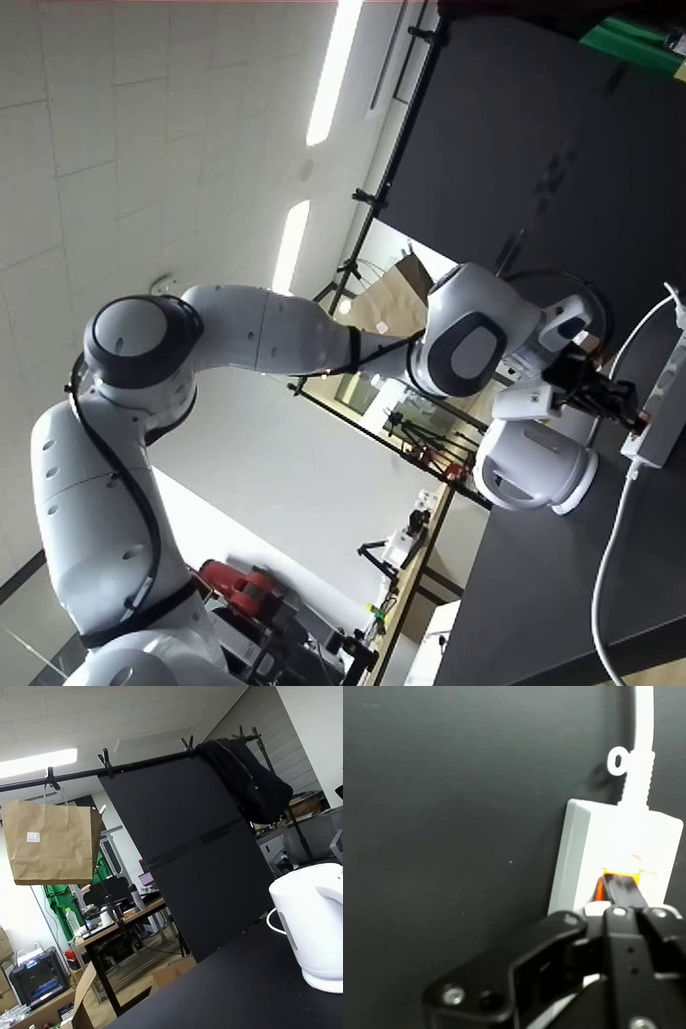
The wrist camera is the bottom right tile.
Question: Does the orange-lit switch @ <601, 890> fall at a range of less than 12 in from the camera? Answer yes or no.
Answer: Yes

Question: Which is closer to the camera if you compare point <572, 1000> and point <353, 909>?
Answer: Point <572, 1000>

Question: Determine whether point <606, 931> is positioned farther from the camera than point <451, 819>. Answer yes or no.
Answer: No

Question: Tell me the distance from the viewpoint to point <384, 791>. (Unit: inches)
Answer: Approx. 6.9 in

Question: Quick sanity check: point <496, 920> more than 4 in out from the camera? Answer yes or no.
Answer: Yes

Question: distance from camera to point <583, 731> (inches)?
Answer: Approx. 7.1 in

